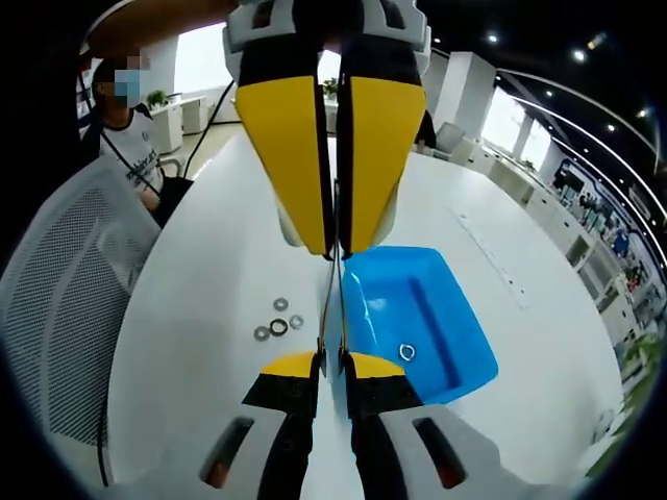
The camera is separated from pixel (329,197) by 5.5 centimeters.
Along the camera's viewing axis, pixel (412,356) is 19.5 centimeters out.
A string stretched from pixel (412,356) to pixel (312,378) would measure 15.4 centimeters.
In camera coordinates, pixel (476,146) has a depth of 253.7 centimeters.
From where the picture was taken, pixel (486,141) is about 314.4 centimeters away.
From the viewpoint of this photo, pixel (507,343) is 21.9 centimeters away.
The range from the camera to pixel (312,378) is 7.8 centimeters.
